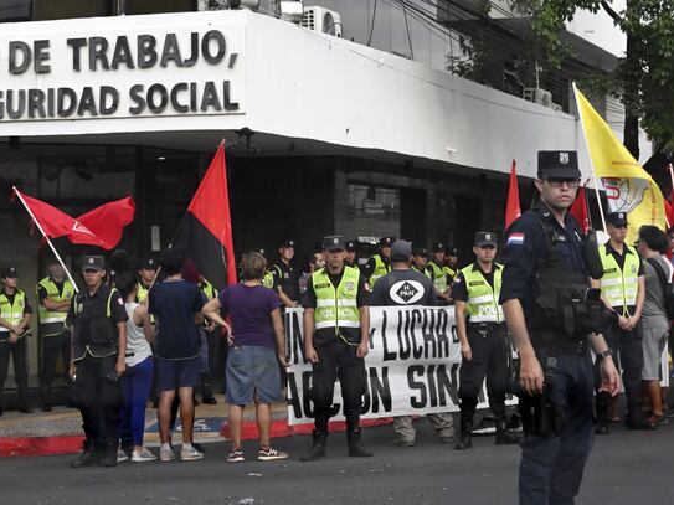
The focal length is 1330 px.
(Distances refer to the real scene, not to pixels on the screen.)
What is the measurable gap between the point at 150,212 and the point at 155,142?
1140mm

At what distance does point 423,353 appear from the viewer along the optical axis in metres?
12.6

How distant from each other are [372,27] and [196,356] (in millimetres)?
8824

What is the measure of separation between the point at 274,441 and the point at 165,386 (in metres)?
1.87

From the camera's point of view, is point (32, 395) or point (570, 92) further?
point (570, 92)

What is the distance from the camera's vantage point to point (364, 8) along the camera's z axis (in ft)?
63.0

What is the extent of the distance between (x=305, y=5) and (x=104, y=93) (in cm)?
397

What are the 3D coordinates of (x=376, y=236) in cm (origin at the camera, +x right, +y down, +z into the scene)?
(60, -25, 2020)

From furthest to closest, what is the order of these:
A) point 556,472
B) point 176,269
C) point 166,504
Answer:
point 176,269, point 166,504, point 556,472

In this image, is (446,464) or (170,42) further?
(170,42)

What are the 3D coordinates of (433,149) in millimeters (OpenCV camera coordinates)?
(1411, -1501, 19373)

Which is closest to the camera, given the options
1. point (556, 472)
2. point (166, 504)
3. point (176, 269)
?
point (556, 472)

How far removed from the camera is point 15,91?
15.3 metres

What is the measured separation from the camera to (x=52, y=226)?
13007mm

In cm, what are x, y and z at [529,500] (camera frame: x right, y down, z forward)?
(97, 125, 666)

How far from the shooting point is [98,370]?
11.4 meters

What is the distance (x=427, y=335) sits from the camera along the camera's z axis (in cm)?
1263

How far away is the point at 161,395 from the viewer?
11.6 metres

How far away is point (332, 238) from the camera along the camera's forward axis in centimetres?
1163

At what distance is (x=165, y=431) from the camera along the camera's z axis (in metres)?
11.6

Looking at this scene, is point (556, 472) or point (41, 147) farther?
point (41, 147)

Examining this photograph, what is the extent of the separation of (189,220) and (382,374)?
2.29 metres

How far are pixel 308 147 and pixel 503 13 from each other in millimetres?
6296
